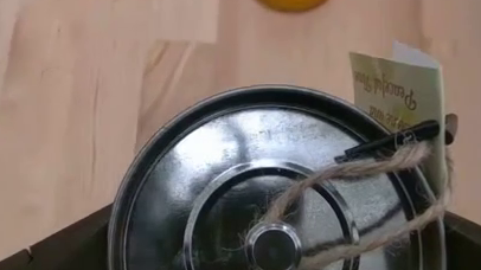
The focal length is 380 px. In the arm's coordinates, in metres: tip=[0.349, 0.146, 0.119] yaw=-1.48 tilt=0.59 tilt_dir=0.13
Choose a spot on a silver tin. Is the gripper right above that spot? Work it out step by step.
Silver tin: at (273, 244)
Going straight down, the gripper lands at: (265, 215)
Gap right in the picture ≈ 0.000 m
Gap up in the picture ≈ -0.008 m
Picture right, in the arm's axes = (cos(yaw), sin(yaw)) = (cos(-1.48), sin(-1.48)) = (0.091, -0.996)
Picture up, in the arm's axes = (-sin(yaw), cos(yaw)) = (0.996, 0.091)
Move = gap right * picture right + gap up * picture up = 0.000 * (0.091, -0.996) + (-0.008) * (0.996, 0.091) = (-0.008, -0.001) m
New position = tip + move = (0.349, 0.146) + (-0.008, -0.001) = (0.341, 0.145) m
Distance to move = sqrt((-0.008)^2 + (-0.001)^2) = 0.008 m
Lined up (within 0.02 m)? 0.008 < 0.02, so yes
